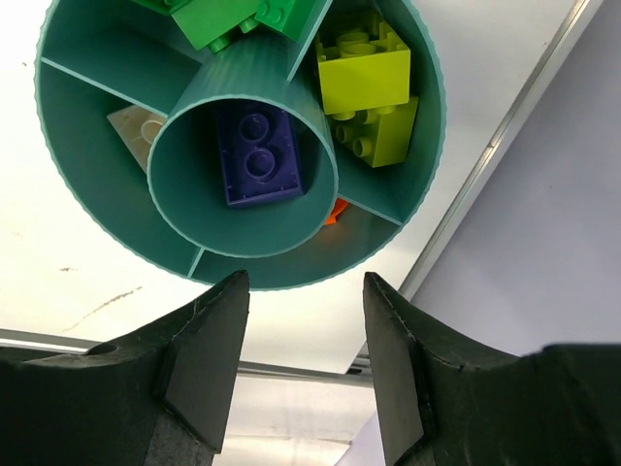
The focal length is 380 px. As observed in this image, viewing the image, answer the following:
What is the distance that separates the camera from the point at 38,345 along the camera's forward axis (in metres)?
0.352

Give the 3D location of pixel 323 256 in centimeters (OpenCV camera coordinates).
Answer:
(0.3, 1.3, 19.8)

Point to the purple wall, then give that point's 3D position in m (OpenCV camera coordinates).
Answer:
[572,215], at (0.152, -0.010, 0.226)

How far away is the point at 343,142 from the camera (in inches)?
7.25

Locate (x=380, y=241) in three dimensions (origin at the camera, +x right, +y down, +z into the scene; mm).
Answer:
(29, 5, 177)

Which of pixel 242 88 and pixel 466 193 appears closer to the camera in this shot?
pixel 242 88

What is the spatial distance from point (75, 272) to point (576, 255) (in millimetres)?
354

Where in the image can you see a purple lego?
(257, 156)

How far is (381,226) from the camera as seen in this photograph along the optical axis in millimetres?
182

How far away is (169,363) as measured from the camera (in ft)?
0.240

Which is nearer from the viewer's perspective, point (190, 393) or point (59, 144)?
point (190, 393)

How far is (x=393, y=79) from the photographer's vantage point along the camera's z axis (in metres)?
0.134

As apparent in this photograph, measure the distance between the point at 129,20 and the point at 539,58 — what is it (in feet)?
0.725

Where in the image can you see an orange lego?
[337,208]

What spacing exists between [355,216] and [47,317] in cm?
30.1

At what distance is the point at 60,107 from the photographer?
141mm

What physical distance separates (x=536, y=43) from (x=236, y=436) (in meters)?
0.501

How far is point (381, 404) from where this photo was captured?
10.5 cm

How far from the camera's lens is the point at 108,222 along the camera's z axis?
16.4 cm

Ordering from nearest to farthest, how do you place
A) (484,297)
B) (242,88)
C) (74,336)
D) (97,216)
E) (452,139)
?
(242,88)
(97,216)
(452,139)
(484,297)
(74,336)

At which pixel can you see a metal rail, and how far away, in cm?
[524, 108], 25.1 cm
